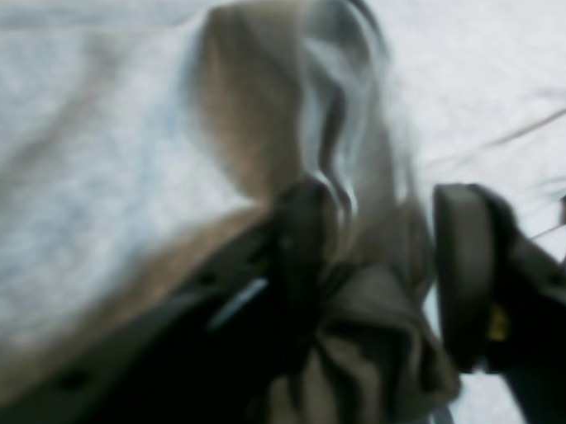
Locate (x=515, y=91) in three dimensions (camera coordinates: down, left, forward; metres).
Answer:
(-0.048, -0.090, 0.163)

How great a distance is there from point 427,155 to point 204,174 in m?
0.075

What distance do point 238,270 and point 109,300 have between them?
37mm

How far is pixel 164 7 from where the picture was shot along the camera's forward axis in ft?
0.442

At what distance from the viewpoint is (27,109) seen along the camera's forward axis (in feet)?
0.407

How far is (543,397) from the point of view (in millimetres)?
73

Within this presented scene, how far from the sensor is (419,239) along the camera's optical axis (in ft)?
0.369

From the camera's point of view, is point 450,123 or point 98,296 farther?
point 450,123

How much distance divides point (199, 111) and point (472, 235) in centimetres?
7.5

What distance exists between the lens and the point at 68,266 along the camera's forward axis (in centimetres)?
11.0

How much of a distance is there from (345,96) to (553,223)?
0.353ft

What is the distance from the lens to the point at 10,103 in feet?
0.405

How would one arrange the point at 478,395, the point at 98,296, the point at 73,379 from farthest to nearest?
the point at 478,395 > the point at 98,296 > the point at 73,379

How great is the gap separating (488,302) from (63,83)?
0.374ft

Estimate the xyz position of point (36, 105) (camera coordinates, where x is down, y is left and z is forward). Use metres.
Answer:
(-0.025, 0.057, 0.125)

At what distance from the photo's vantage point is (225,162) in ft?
0.405

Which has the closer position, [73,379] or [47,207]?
[73,379]

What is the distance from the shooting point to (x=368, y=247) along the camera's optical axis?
0.115 m

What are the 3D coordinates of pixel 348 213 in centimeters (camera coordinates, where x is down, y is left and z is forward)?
(0.0, -1.7, 11.7)

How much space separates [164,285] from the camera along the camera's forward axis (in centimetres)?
11.6

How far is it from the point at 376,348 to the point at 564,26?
0.536 feet

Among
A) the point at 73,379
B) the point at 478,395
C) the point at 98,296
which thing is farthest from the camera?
the point at 478,395

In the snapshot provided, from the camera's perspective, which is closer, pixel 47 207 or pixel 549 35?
pixel 47 207
